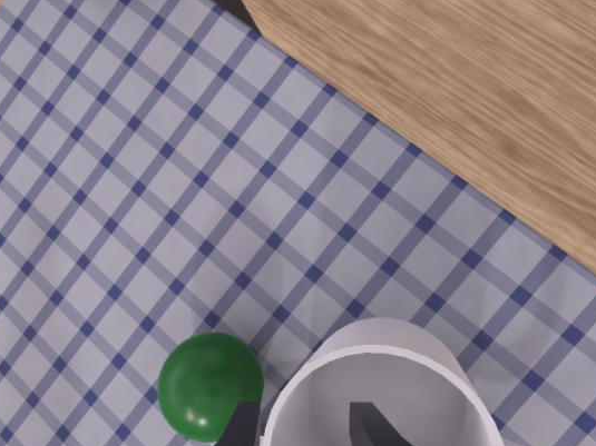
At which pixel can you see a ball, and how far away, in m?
(207, 384), 0.221 m

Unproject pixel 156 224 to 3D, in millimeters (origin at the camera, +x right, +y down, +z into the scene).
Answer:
(-91, 1, 293)

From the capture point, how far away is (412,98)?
3.784 ft

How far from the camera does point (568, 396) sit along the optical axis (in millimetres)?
237

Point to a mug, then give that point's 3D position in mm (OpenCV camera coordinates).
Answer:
(399, 399), at (55, 97, 250)

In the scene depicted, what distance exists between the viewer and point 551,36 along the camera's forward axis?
1097 millimetres

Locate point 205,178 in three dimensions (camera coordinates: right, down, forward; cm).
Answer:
(-5.8, -2.8, 28.8)

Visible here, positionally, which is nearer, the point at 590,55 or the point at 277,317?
the point at 277,317

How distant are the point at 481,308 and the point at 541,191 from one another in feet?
3.13

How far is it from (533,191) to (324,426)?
99.6 cm

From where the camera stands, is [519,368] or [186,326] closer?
[519,368]

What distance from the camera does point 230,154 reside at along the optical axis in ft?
0.94

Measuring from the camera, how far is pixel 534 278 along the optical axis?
244 mm

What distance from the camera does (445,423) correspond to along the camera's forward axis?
24.4 cm

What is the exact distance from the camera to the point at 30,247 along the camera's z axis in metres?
0.31

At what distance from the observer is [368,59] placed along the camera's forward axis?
1185mm

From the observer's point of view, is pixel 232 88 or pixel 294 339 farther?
pixel 232 88

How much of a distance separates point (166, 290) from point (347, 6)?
1.13 metres

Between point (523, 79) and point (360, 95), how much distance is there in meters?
0.38
